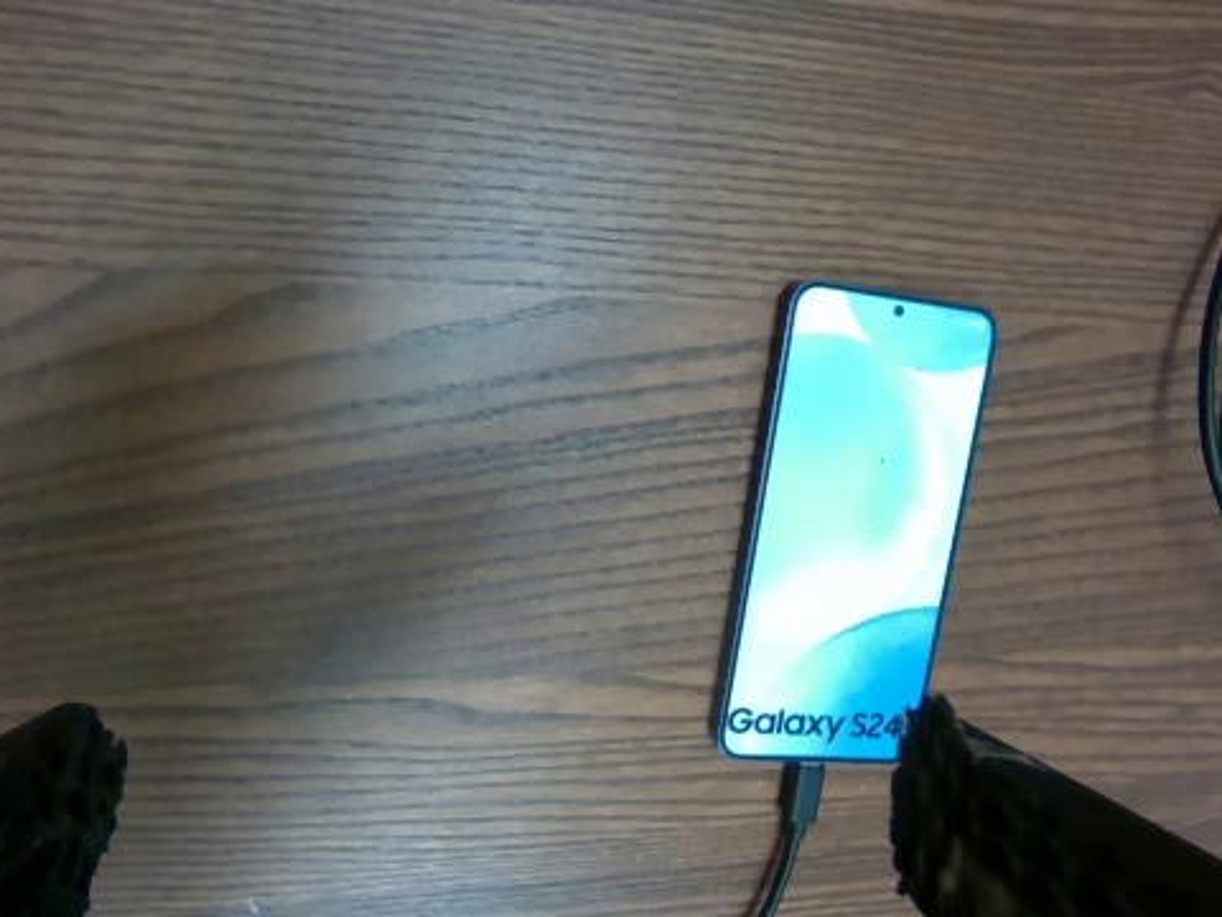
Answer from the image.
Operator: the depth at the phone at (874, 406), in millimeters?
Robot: 266 millimeters.
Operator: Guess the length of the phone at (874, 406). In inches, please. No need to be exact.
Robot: 6 inches.
